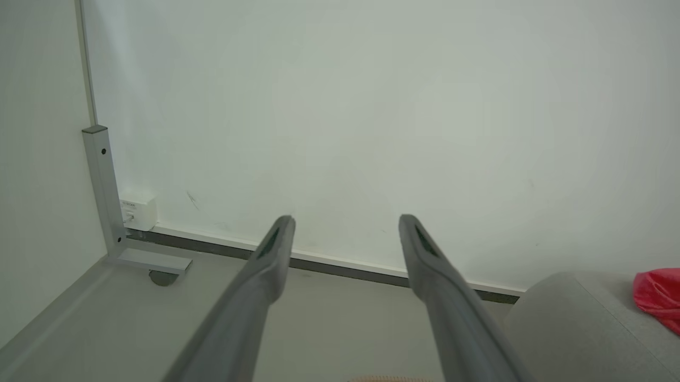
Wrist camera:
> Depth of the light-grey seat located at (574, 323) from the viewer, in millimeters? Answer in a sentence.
Measured from the camera, the light-grey seat located at (574, 323) is 487 mm away.
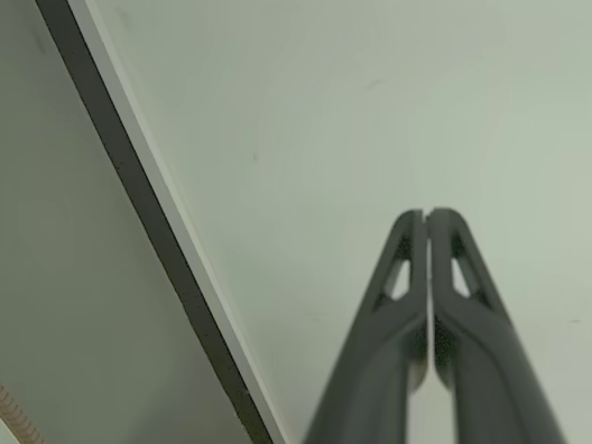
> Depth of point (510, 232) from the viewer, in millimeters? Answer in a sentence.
Measured from the camera, point (510, 232) is 710 mm away.
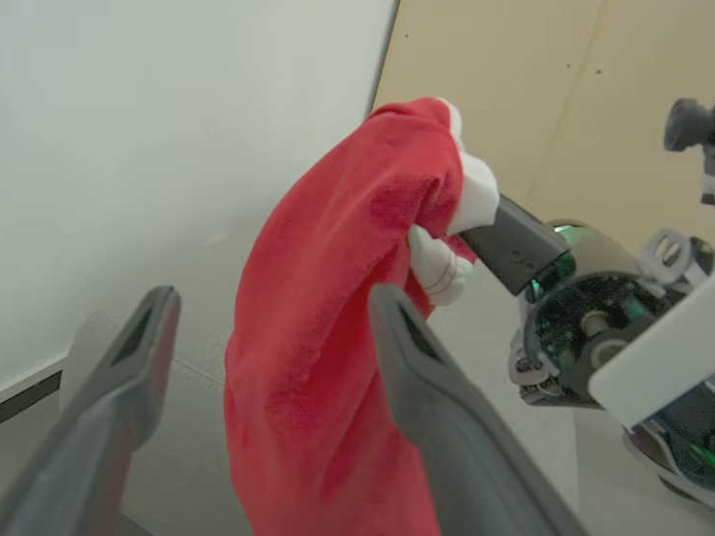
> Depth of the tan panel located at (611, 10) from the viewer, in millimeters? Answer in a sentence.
Measured from the camera, the tan panel located at (611, 10) is 1345 mm away.
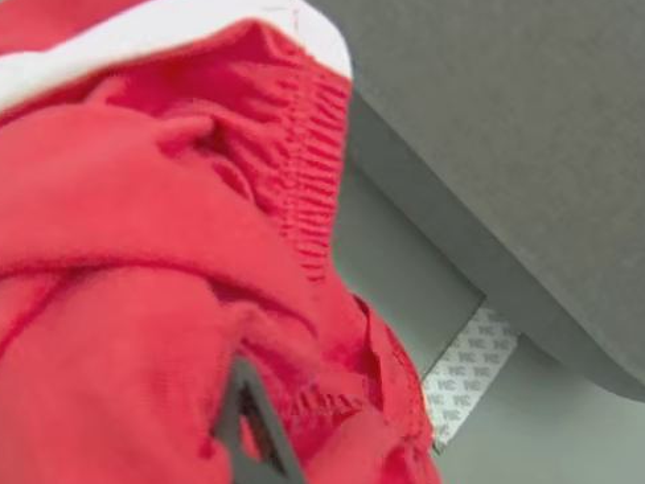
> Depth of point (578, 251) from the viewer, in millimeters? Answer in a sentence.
Measured from the camera, point (578, 251) is 387 mm away.
